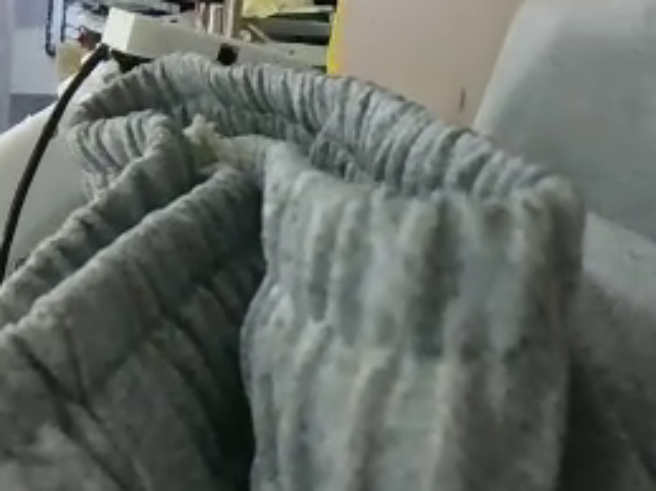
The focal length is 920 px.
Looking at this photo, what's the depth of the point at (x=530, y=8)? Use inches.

12.8

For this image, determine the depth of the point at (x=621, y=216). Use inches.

9.9

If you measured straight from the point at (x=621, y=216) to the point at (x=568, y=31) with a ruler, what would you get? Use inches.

2.9

